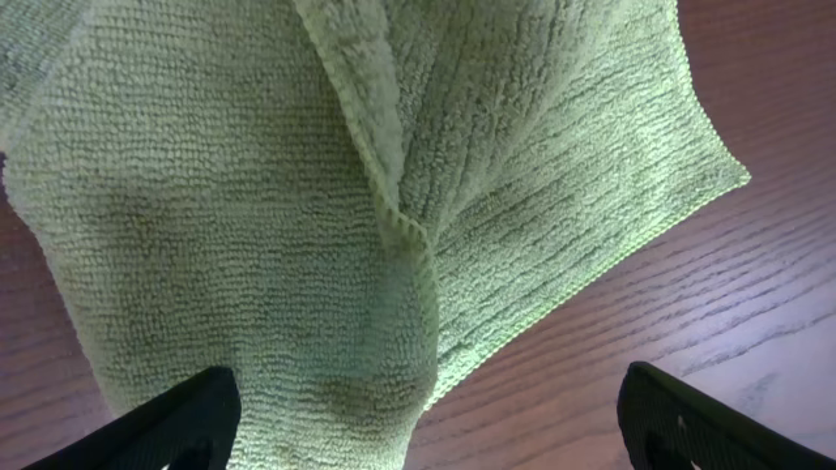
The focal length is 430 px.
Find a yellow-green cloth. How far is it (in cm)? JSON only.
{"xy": [329, 182], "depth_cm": 10.9}
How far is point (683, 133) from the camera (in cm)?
15.7
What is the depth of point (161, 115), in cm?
9.5
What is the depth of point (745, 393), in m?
0.189
